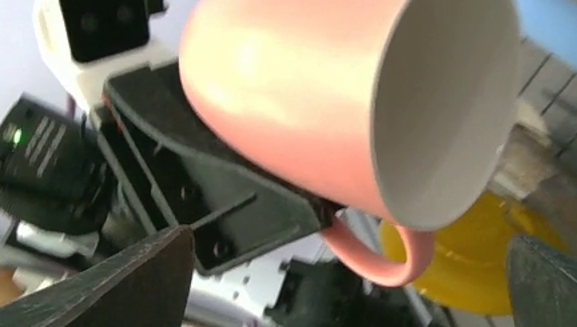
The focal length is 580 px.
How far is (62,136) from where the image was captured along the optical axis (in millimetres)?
333

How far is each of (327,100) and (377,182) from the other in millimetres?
25

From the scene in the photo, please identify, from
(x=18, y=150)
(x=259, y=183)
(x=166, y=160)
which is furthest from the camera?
(x=18, y=150)

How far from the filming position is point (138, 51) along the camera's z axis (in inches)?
11.92

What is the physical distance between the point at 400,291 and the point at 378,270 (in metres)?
0.467

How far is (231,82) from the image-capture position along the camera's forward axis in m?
0.183

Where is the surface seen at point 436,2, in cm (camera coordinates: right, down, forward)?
(4.3, -4.7, 16.4)

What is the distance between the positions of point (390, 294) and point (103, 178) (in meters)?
0.414

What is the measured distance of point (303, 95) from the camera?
6.22 inches

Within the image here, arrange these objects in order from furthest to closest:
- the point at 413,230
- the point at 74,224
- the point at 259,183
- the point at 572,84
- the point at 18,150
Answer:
the point at 572,84 → the point at 74,224 → the point at 18,150 → the point at 259,183 → the point at 413,230

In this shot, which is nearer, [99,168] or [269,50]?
[269,50]

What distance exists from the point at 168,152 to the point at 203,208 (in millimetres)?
30

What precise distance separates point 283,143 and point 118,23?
155mm

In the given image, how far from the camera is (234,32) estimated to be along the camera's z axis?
18.3 centimetres

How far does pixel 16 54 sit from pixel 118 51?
0.549m

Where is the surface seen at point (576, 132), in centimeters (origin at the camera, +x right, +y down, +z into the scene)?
(26.6, -2.9, 50.7)

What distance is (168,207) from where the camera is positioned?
0.266 meters

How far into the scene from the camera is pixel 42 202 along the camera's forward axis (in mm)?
332

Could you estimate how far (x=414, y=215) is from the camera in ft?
0.541

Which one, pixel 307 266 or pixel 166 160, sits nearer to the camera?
pixel 166 160

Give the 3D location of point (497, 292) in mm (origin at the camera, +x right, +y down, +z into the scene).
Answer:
(147, 91, 389)

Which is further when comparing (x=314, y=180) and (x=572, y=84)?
(x=572, y=84)

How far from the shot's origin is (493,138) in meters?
0.182
